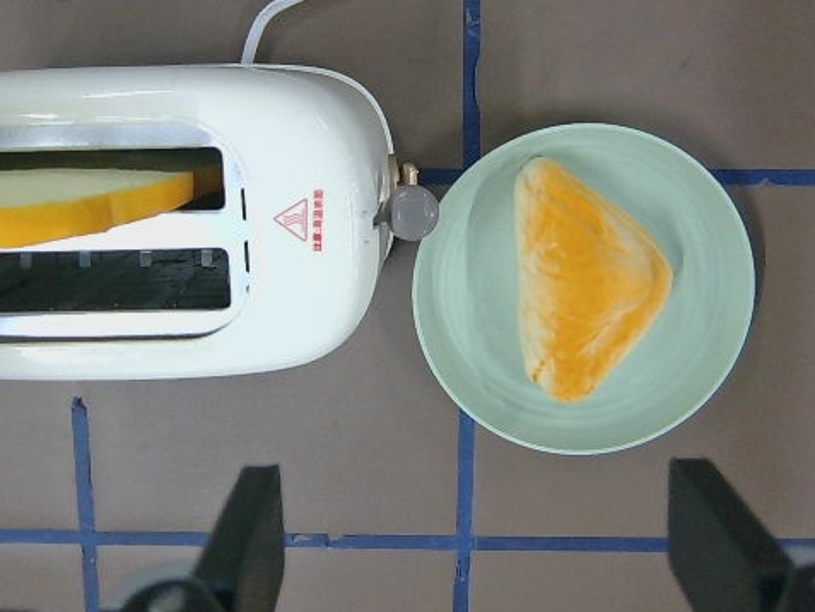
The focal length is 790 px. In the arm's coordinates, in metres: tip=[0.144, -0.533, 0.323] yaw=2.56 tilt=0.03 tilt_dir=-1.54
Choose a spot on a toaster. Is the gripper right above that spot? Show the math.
Toaster: pixel (248, 281)
Where the gripper would land: (443, 256)
Offset right in the image ≈ -0.082 m
Offset up in the image ≈ 0.014 m, ignoring height (the point only appears below the landing spot because of the viewpoint)
Image right, in the arm's axes = (cos(yaw), sin(yaw)) = (cos(2.56), sin(2.56)) = (-0.836, 0.549)
Image up, in the arm's axes = (-sin(yaw), cos(yaw)) = (-0.549, -0.836)
Move = offset right × image right + offset up × image up = -0.082 × (-0.836, 0.549) + 0.014 × (-0.549, -0.836) = (0.061, -0.057) m
Goal = tip + move = (0.144, -0.533) + (0.061, -0.057) = (0.205, -0.590) m
Length of the move = √(0.061² + (-0.057)²) = 0.083 m
Lined up (within 0.02 m)? 0.083 ≥ 0.02, so no
